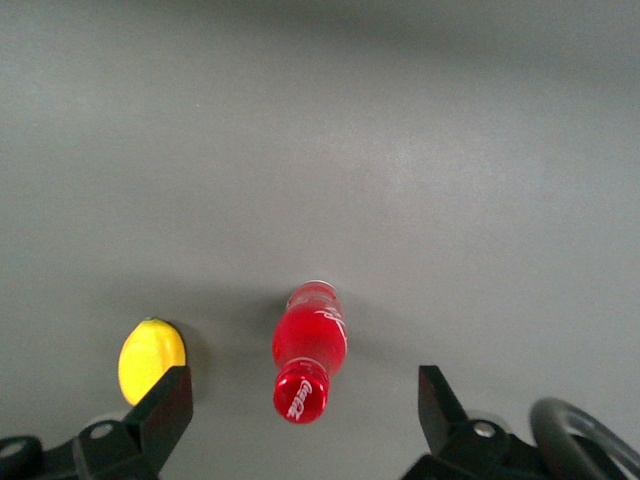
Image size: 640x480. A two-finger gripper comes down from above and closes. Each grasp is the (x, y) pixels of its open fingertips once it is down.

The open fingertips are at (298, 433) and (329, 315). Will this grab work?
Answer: Yes

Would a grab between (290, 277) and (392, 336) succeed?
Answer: No

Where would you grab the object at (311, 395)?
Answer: [[249, 392], [362, 362]]

